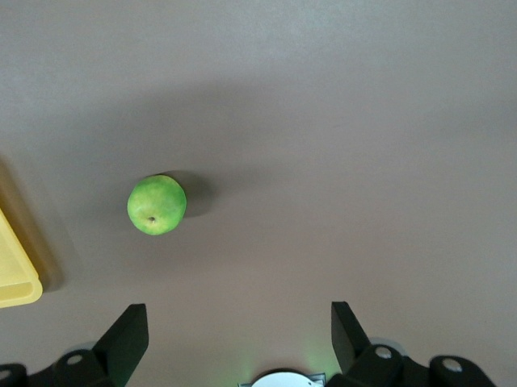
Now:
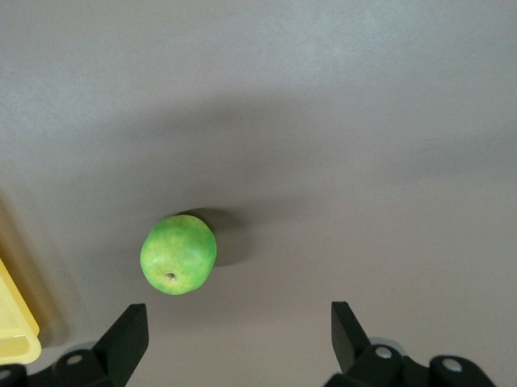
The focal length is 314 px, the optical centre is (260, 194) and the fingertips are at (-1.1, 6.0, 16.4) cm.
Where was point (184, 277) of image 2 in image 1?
[162, 219]
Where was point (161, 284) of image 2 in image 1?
[144, 225]
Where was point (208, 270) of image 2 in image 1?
[180, 214]
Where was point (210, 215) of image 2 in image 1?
[182, 176]
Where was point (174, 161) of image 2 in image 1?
[152, 133]
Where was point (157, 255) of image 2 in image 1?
[141, 204]
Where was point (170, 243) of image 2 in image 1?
[151, 194]
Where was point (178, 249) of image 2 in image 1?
[157, 198]
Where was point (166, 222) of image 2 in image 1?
[147, 180]
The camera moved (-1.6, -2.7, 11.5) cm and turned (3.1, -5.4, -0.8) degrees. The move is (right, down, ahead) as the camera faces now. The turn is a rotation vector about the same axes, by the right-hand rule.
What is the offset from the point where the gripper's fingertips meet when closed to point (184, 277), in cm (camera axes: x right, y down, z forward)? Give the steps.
Match in image 1: (162, 219)
Lens distortion: small
Corrected for the turn = (162, 219) rotated by (-3.1, 5.4, 0.8) degrees = (193, 234)
Shift in y = 234 − 277 = -43 px
Pixels from centre = 234 − 194 = 40 px
Depth = (focal length × move down − pixels from centre × move ahead) ÷ shift = (314 × (-2.7) − 40 × 11.5) ÷ (-43) = (-847.8 − 460) ÷ (-43) = -1307.8 ÷ (-43) = 30.4 cm
Right of the camera = (x − centre x) × depth ÷ focal length = (184 − 260) × 30.4 ÷ 314 = -7.4 cm
Down from the camera = (y − centre y) × depth ÷ focal length = (277 − 194) × 30.4 ÷ 314 = 8.0 cm
Offset = (right, down, depth) − fingertips = (-7.4, 8.0, 30.4) − (-1.1, 6.0, 16.4) = (-6.3, 2.0, 14.0) cm
Is that point where the fingertips would close? no
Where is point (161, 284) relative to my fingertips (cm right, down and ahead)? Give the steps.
Match in image 1: (144, 225)
Lens distortion: small
Corrected for the turn = (144, 225) rotated by (-3.1, 5.4, 0.8) degrees = (175, 240)
Shift in y = 240 − 284 = -44 px
Pixels from centre = 240 − 194 = 46 px
Depth = (focal length × move down − pixels from centre × move ahead) ÷ shift = (314 × (-2.7) − 46 × 11.5) ÷ (-44) = (-847.8 − 529) ÷ (-44) = -1376.8 ÷ (-44) = 31.3 cm
Right of the camera = (x − centre x) × depth ÷ focal length = (161 − 260) × 31.3 ÷ 314 = -9.9 cm
Down from the camera = (y − centre y) × depth ÷ focal length = (284 − 194) × 31.3 ÷ 314 = 9.0 cm
Offset = (right, down, depth) − fingertips = (-9.9, 9.0, 31.3) − (-1.1, 6.0, 16.4) = (-8.8, 3.0, 14.9) cm
Is that point where the fingertips would close? no
